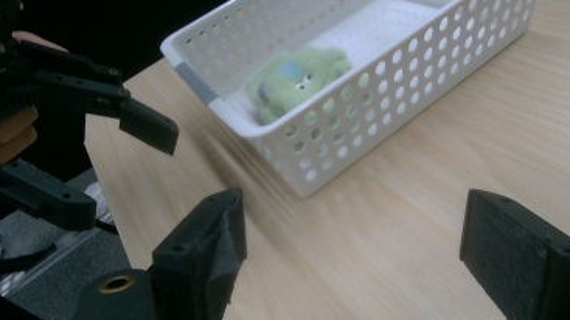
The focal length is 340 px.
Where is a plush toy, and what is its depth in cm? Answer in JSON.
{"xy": [305, 69], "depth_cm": 28.6}
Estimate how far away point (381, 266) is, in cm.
21.8
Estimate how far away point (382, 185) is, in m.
0.25
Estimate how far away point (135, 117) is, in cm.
22.3
